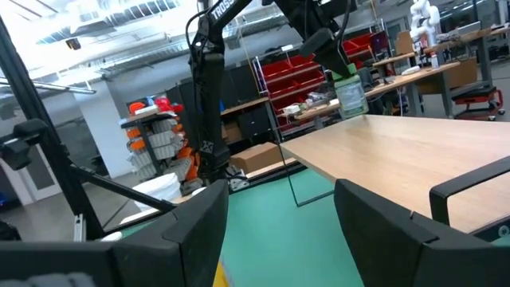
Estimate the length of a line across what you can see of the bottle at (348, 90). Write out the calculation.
True size ≈ 4.7 cm
Opposite edges: (336, 95), (361, 87)
Size in pixels = √((361 − 336)² + (95 − 87)²) = 26 px
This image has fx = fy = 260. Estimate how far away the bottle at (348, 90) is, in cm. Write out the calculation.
Distance from the camera = focal length × true size ÷ size in pixels = 260 × 4.7 ÷ 26 = 47.0 cm
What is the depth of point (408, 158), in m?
0.273
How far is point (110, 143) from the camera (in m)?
4.638
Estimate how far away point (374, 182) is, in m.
0.243
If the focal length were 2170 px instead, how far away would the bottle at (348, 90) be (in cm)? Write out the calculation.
Distance from the camera = focal length × true size ÷ size in pixels = 2170 × 4.7 ÷ 26 = 392.3 cm
